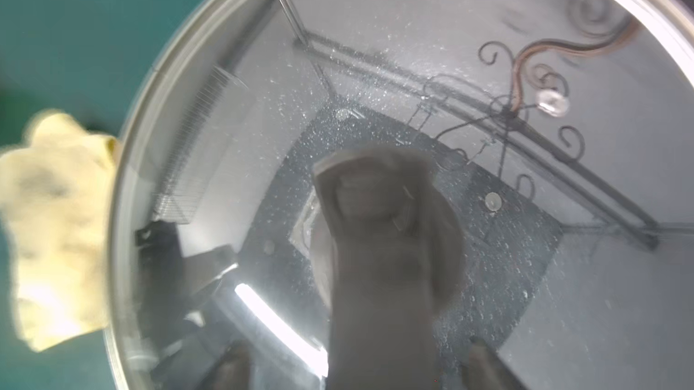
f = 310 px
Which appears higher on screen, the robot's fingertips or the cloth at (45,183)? the cloth at (45,183)
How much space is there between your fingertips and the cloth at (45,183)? 29.8cm
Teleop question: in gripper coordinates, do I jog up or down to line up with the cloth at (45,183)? down
